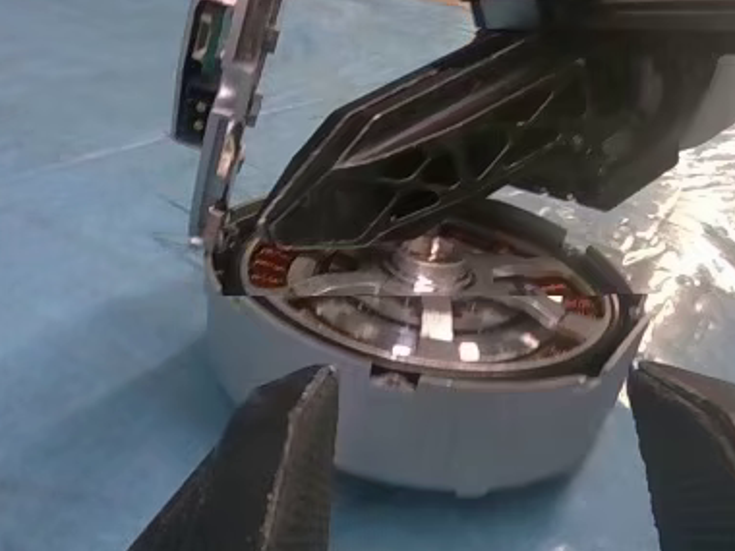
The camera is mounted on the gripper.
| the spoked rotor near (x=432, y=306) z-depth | 0.152 m. |
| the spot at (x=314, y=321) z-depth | 0.140 m. |
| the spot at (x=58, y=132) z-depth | 0.289 m. |
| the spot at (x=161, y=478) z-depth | 0.147 m. |
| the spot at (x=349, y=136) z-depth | 0.153 m. |
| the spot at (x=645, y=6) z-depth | 0.154 m. |
